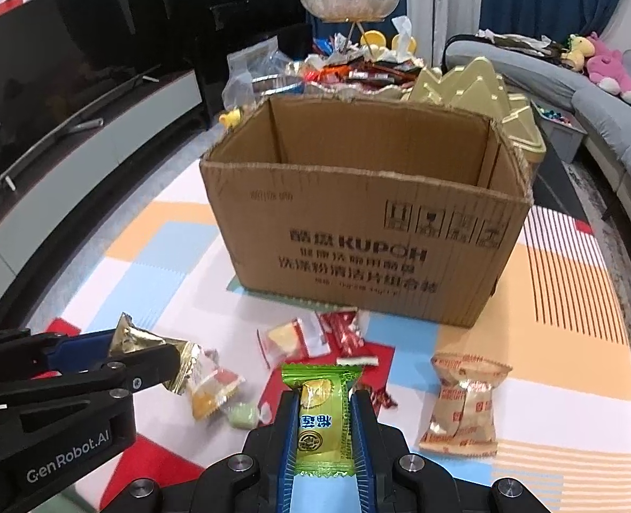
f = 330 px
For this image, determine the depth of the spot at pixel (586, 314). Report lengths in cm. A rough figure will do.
About 28 cm from the camera.
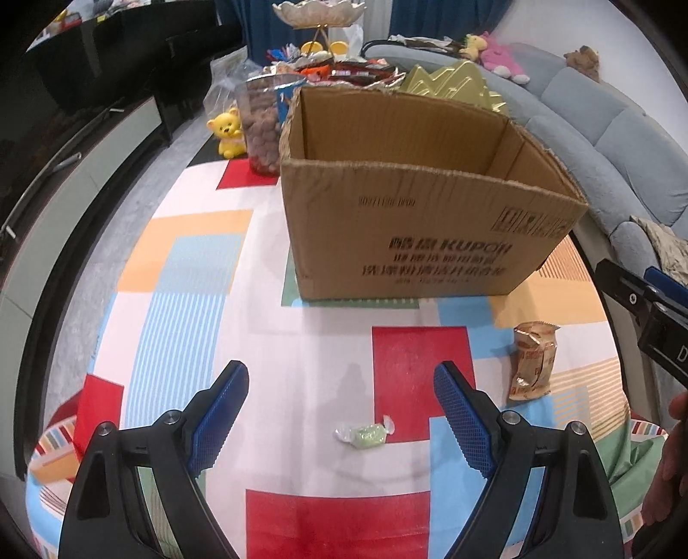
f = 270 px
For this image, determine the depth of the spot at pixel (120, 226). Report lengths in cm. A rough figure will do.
About 88 cm from the camera.
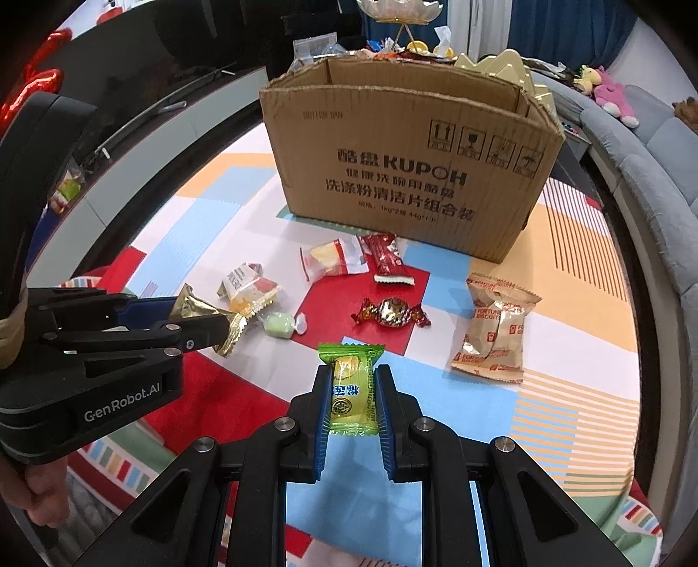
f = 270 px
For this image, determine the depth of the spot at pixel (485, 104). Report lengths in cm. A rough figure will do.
About 21 cm from the camera.
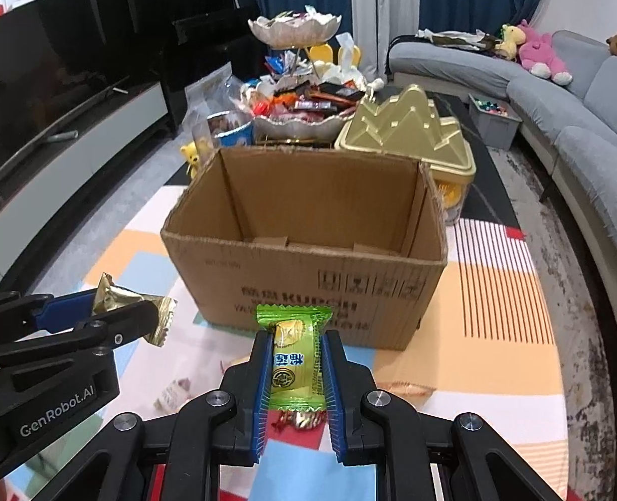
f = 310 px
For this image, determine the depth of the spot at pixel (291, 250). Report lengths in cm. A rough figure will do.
About 22 cm from the camera.
